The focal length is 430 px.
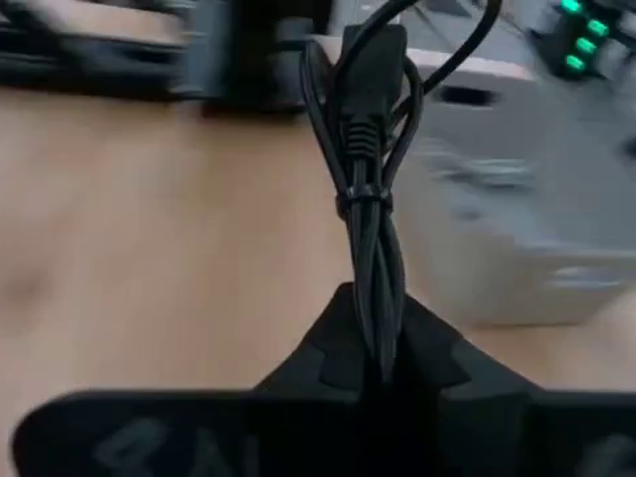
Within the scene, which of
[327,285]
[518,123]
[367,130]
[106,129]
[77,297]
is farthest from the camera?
[518,123]

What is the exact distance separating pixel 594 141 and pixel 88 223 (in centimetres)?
34.6

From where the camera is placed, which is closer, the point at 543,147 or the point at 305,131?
the point at 543,147

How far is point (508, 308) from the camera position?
25.4cm

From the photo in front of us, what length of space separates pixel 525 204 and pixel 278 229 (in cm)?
21.3

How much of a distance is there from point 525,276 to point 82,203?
269mm

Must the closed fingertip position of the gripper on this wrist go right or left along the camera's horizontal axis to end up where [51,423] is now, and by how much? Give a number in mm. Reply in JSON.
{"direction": "left", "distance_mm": 33}

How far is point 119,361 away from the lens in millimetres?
212

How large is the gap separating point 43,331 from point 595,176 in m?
0.356

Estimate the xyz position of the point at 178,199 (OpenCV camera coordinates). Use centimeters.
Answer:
(-9.6, -2.7, 29.8)

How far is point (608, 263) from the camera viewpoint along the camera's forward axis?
231 millimetres

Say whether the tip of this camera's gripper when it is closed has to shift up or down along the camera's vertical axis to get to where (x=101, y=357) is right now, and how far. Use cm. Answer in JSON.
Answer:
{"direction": "down", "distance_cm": 3.9}

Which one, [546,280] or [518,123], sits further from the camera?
[518,123]

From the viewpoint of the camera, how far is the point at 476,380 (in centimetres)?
6.2

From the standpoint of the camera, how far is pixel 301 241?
294 mm

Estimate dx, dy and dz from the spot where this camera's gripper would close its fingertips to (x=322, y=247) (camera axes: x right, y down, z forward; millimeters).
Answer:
(-9, -13, 186)

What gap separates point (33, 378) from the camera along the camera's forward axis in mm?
199

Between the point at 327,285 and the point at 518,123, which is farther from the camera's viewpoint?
the point at 518,123

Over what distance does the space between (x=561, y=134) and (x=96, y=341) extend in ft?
1.143

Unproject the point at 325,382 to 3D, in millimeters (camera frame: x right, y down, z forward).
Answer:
(1, 20, 61)

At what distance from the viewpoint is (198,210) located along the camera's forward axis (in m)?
0.295

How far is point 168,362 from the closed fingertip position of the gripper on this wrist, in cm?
14.5

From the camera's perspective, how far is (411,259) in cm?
29.6

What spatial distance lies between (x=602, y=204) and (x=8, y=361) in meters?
0.363

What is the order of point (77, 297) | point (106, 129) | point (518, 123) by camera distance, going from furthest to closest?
1. point (518, 123)
2. point (106, 129)
3. point (77, 297)

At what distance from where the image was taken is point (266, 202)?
315 millimetres

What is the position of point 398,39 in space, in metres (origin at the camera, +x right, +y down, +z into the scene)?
(0.022, -0.054, 0.117)
